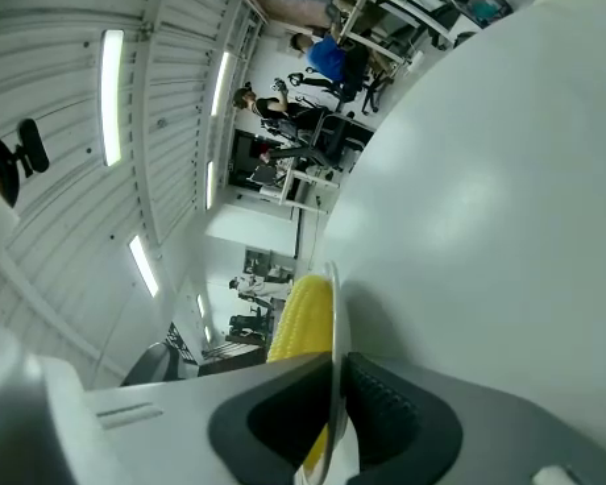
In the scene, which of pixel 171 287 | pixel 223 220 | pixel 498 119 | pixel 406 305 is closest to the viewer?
pixel 498 119

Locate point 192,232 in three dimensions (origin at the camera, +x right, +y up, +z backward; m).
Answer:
(-2.484, 0.242, -4.407)

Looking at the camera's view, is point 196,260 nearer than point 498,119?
No

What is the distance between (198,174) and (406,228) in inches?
197.58

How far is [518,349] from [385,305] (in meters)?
0.087

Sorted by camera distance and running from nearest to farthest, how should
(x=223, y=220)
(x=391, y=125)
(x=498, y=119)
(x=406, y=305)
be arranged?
(x=498, y=119), (x=406, y=305), (x=391, y=125), (x=223, y=220)

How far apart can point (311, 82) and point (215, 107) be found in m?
2.127

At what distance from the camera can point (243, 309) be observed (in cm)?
512.2

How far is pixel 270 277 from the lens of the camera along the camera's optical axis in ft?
14.549

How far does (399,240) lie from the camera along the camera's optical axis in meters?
0.121

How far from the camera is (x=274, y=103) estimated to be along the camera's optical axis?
179.2 centimetres

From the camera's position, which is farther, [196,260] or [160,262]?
[196,260]

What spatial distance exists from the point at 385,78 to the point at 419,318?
102.39 inches

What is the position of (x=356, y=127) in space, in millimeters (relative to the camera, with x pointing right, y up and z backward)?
(494, 1170, -1828)

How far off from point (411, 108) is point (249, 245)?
4572mm

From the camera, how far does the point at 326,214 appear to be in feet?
9.665

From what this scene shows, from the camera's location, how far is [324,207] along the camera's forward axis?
316.0 cm

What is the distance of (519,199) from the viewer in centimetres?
4.8

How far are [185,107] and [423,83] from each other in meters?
4.086

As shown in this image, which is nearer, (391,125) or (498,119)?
(498,119)

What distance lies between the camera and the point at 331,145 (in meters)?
1.498

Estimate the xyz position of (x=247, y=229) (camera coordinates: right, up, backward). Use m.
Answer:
(-1.294, 0.293, -4.671)

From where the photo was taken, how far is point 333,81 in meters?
1.856
